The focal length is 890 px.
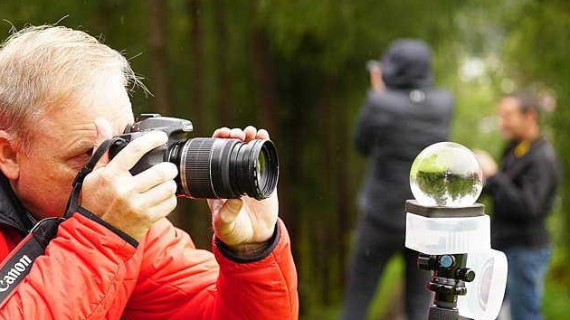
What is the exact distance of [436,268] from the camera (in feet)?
6.08

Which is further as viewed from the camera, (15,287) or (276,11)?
(276,11)

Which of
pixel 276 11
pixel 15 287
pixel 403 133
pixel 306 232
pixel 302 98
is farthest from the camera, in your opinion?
pixel 306 232

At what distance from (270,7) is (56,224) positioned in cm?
694

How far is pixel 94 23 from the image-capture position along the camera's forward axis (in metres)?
9.84

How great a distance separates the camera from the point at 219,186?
1991mm

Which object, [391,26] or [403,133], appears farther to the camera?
[391,26]

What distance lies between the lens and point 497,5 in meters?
8.88

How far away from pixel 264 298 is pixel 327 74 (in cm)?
999

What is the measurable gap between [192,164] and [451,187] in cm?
57

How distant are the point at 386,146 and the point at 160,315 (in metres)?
3.40

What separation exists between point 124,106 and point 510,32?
631 cm

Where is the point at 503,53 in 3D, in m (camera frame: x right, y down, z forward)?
(1.89, -0.92, 7.79)

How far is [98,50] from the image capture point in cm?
202

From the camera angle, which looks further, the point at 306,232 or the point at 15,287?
the point at 306,232

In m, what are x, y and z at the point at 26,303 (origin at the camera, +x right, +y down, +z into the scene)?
(-0.50, 0.28, 1.72)

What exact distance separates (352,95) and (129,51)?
3.84 metres

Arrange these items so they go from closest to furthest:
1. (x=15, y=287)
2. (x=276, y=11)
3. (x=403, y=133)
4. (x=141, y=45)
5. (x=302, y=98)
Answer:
(x=15, y=287), (x=403, y=133), (x=276, y=11), (x=141, y=45), (x=302, y=98)

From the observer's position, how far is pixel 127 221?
1784 mm

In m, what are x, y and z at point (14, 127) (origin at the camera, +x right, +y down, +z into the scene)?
(-0.60, -0.07, 1.96)

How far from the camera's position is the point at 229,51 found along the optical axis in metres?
11.6

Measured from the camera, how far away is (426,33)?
10.4m

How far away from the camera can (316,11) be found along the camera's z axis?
8.48 metres
